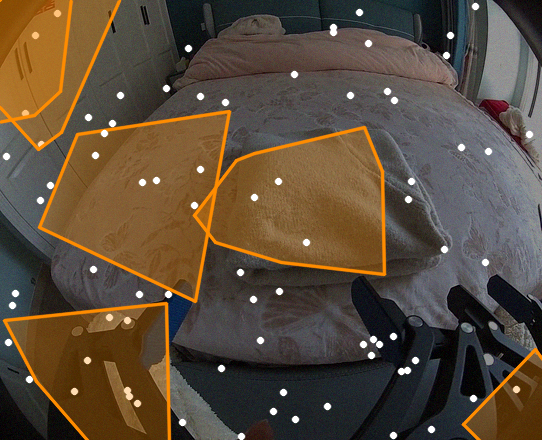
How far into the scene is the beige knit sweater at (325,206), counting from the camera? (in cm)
20.5 cm.
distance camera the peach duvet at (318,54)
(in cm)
74.0 cm.
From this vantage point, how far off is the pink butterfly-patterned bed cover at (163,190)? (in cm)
34.2 cm.
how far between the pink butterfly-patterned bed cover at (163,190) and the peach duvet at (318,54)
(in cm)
93.5 cm.
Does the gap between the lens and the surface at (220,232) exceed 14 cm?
Yep.
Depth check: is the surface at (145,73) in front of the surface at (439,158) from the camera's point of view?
Nope.
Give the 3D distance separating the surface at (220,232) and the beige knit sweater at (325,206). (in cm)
14.4 cm.
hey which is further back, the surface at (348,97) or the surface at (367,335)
The surface at (348,97).
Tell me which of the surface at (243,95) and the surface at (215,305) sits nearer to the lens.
The surface at (215,305).
